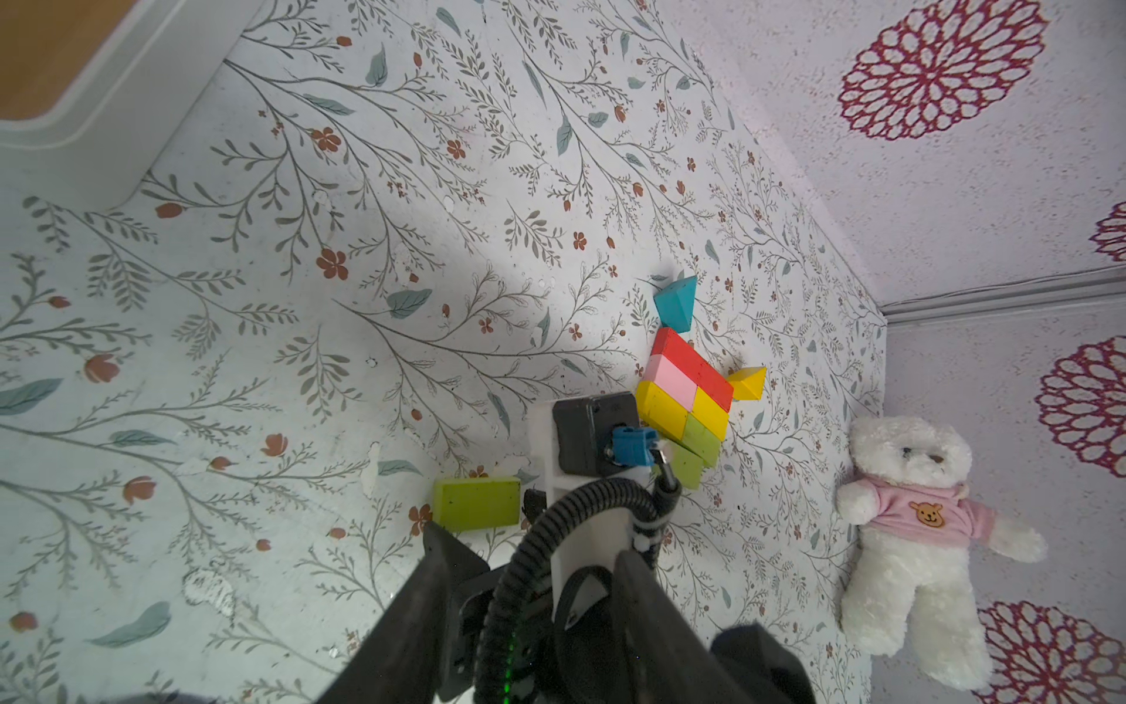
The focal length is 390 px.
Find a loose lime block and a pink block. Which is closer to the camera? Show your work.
Loose lime block: pixel (476, 503), depth ≈ 26.3 cm
Pink block: pixel (682, 396), depth ≈ 38.7 cm
Depths: 26.3 < 38.7
Closer: loose lime block
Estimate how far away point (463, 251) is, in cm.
28.8
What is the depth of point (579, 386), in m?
0.330
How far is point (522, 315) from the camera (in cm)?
30.9
